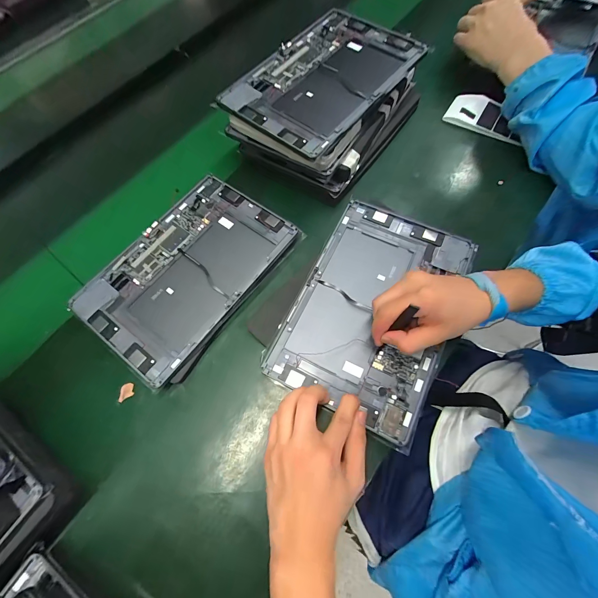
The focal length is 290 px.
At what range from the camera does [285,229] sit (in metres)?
0.387

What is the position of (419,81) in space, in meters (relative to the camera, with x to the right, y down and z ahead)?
(0.193, -0.348, 0.468)

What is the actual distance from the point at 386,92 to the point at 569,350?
380 mm

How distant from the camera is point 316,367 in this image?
32.4 cm

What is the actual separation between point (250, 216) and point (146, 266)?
5.94 inches

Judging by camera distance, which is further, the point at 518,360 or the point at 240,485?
the point at 518,360

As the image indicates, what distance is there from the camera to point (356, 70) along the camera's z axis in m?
0.393

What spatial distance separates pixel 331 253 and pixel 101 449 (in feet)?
1.101

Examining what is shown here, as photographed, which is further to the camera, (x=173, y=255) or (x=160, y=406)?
(x=173, y=255)

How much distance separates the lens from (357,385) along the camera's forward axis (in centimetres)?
31.4

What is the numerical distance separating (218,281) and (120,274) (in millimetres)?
127

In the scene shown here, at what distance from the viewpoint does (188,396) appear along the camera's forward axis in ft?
1.095

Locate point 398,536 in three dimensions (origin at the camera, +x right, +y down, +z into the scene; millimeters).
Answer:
(133, 318, 392)

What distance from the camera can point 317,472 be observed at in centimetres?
24.3

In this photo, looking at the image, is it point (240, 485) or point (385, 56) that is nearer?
point (240, 485)

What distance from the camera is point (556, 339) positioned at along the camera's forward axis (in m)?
0.327

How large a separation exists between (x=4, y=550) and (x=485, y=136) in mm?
695

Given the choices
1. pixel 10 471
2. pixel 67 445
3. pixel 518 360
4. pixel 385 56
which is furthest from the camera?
pixel 518 360

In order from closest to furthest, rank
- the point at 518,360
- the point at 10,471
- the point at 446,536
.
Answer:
the point at 10,471, the point at 446,536, the point at 518,360

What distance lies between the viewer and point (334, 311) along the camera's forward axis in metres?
0.347

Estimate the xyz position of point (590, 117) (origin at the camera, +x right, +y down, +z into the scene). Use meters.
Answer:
(0.344, -0.214, 0.345)

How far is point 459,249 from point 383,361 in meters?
0.171

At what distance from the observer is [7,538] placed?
0.242m
